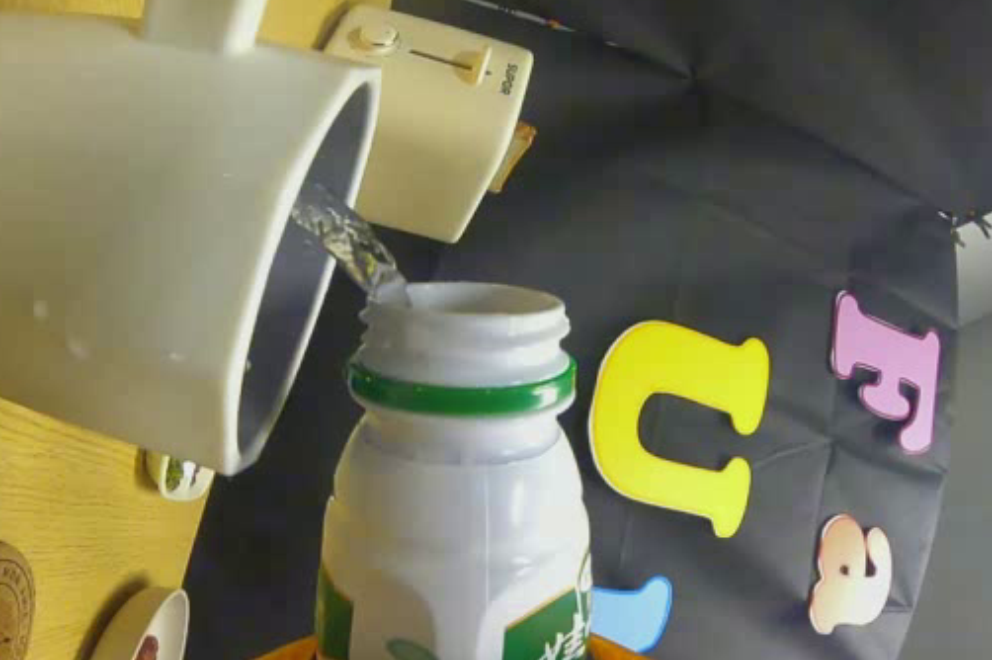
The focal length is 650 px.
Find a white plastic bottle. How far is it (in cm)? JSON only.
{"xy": [449, 607], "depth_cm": 9.6}
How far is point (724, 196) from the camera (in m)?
0.986
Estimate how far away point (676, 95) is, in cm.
99.9
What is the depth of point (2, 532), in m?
0.206
